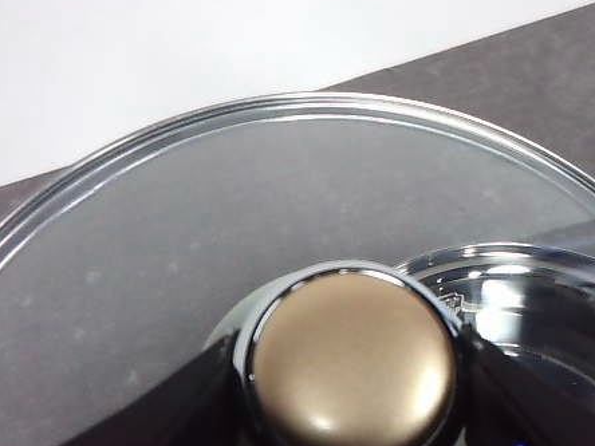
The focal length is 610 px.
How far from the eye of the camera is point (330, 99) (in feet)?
0.687

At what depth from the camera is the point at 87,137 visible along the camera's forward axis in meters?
0.756

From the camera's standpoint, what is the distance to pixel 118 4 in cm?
67.4

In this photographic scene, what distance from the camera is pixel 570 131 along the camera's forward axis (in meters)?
0.674

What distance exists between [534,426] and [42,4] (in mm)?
687

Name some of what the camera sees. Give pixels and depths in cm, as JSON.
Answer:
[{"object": "lid", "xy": [114, 252], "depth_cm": 22.0}]

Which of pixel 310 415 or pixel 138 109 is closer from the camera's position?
pixel 310 415

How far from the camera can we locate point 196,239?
223 millimetres

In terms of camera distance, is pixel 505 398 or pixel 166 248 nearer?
pixel 505 398

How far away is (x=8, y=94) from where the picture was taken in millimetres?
697

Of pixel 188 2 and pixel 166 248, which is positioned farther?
pixel 188 2

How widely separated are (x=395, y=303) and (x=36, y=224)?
0.412ft

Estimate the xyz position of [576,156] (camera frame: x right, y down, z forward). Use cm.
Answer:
(30.4, -7.3, 64.2)

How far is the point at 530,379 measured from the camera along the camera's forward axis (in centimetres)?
10.1

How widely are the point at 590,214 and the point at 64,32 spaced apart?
62.5cm

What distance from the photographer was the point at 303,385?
0.106m

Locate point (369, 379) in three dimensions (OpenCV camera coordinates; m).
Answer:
(0.012, 0.027, 0.105)
